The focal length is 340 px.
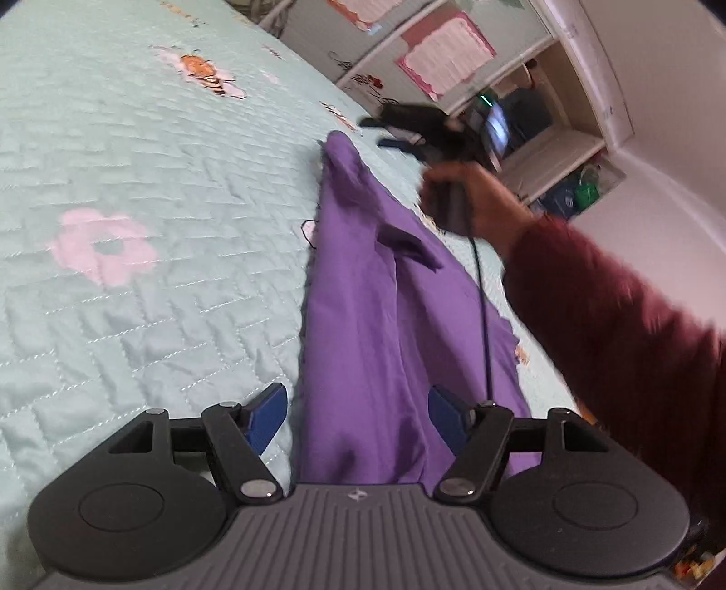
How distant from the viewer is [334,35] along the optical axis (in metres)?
1.617

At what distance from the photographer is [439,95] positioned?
1.976 meters

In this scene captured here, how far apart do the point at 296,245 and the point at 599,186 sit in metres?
3.228

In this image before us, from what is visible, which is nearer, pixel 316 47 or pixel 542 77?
pixel 316 47

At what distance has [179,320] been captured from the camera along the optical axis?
127 mm

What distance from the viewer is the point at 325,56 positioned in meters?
1.727

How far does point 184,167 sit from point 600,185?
10.821ft

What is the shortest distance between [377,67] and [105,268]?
2313 mm

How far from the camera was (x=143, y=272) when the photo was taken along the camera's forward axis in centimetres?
12.2

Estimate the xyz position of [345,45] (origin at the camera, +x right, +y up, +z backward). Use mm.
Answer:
(-80, 1683, -1677)

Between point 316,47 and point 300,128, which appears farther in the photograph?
point 316,47

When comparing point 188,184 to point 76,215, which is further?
point 188,184

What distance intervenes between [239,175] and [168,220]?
0.319 ft

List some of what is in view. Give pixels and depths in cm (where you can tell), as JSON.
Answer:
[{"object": "purple garment", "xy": [363, 317], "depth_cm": 23.9}, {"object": "pale green quilted bedspread", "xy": [136, 205], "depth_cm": 13.5}, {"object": "dark red sleeve", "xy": [612, 327]}]

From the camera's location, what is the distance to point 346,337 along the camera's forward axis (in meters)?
0.205

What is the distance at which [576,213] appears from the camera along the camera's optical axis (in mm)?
2470

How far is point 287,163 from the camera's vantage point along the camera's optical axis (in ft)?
1.030

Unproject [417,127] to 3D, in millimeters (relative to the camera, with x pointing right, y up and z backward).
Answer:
(67, 202, -337)
